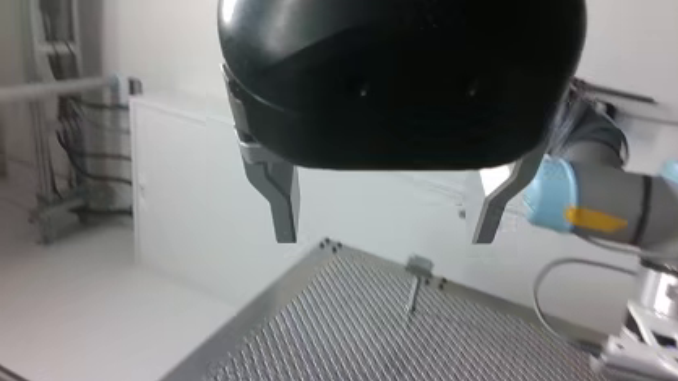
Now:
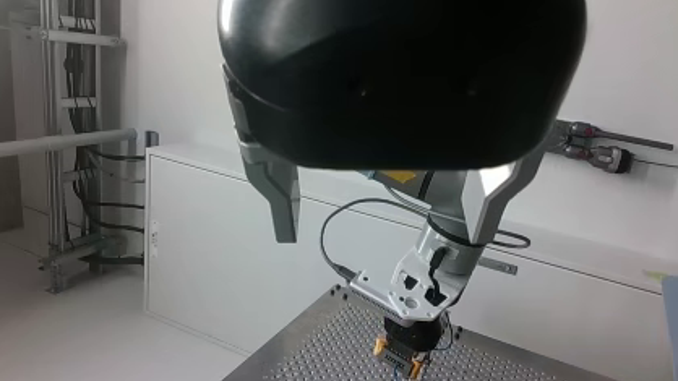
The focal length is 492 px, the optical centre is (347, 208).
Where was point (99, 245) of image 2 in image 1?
[87, 197]
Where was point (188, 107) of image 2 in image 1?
[172, 56]
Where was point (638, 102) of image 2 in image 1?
[625, 56]
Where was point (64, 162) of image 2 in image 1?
[46, 111]
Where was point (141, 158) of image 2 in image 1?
[125, 107]
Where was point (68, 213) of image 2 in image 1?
[54, 164]
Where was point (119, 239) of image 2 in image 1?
[106, 190]
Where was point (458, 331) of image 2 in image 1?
[442, 282]
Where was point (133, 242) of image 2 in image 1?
[121, 193]
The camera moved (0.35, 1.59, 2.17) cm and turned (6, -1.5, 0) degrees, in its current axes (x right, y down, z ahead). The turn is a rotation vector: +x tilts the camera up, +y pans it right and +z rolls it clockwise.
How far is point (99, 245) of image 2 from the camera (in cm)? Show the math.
Match in image 1: (87, 197)
Lens distortion: small
With the camera's turn undone = (87, 197) rotated by (-6, 1.5, 0) degrees = (102, 248)
Shift in x = 102 − 99 = 3 px, too small to triangulate
Estimated depth ≈ 233.8 cm
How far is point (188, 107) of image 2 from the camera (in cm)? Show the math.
Match in image 1: (172, 56)
Lens distortion: small
With the camera's turn undone = (172, 56) rotated by (-6, 1.5, 0) degrees = (191, 112)
Shift in y = 112 − 107 = 5 px, too small to triangulate
Estimated depth ≈ 203.2 cm
